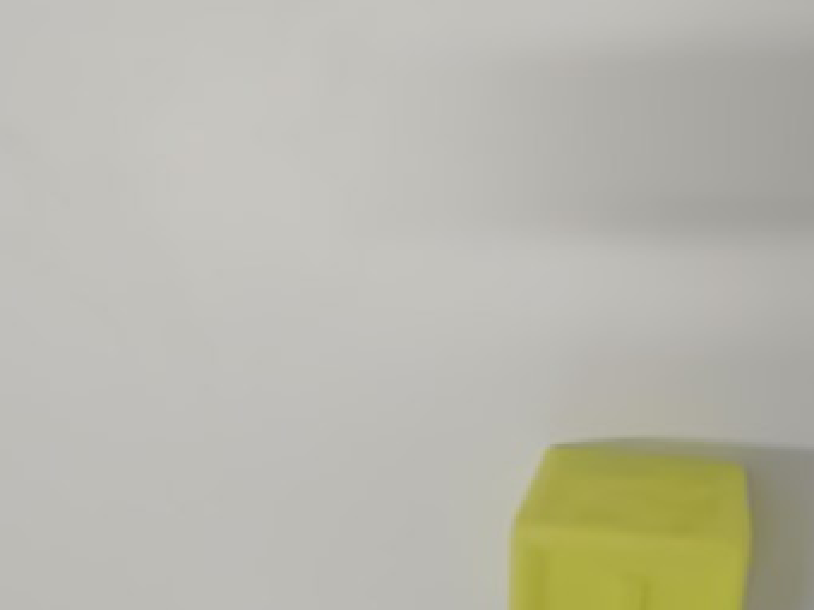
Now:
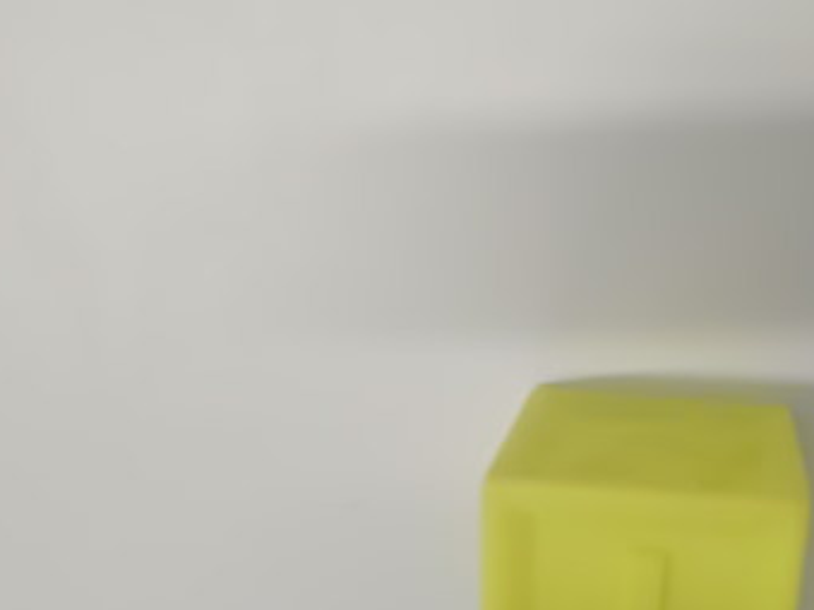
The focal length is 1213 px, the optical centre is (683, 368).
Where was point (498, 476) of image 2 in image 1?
[522, 521]
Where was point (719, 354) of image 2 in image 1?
[690, 424]
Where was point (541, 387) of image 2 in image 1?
[555, 448]
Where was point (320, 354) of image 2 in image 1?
[384, 418]
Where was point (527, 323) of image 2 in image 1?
[543, 397]
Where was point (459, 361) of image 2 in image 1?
[491, 425]
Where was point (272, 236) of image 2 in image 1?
[350, 329]
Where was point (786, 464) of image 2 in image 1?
[736, 514]
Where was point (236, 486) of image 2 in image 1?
[315, 518]
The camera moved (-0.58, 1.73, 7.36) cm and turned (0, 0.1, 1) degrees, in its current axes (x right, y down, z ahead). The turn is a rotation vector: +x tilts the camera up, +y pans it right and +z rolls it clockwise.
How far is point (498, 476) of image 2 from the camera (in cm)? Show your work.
In image 1: (522, 521)
Lens distortion: small
With the camera's turn undone = (522, 521) rotated by (0, -0.1, -1) degrees = (523, 524)
Shift in y = 524 − 476 = 48 px
Pixels from centre = 524 − 368 = 156 px
Depth = (focal length × move down − pixels from centre × move ahead) ÷ shift = (1213 × 1.73 − 156 × 7.36) ÷ 48 = (2098.49 − 1148.16) ÷ 48 = 950.33 ÷ 48 = 19.8 cm
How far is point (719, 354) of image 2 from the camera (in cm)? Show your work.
In image 1: (690, 424)
Lens distortion: small
With the camera's turn undone = (690, 424) rotated by (0, -0.1, -1) degrees = (689, 424)
Shift in y = 424 − 354 = 70 px
Pixels from centre = 424 − 368 = 56 px
Depth = (focal length × move down − pixels from centre × move ahead) ÷ shift = (1213 × 1.73 − 56 × 7.36) ÷ 70 = (2098.49 − 412.16) ÷ 70 = 1686.33 ÷ 70 = 24.1 cm
